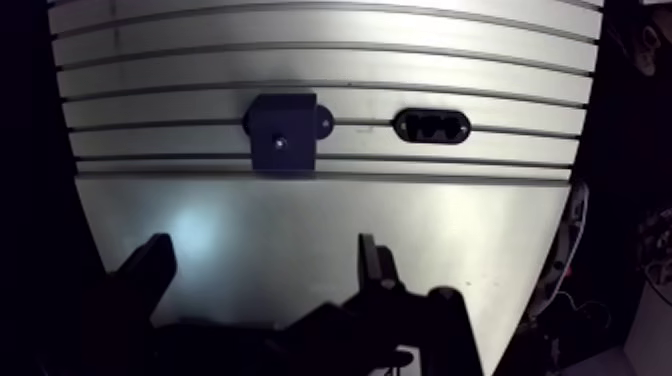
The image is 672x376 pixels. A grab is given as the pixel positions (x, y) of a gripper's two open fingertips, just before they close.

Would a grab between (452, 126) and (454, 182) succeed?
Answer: No

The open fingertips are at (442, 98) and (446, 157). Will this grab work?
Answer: Yes

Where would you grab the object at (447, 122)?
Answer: [[433, 147], [435, 108]]

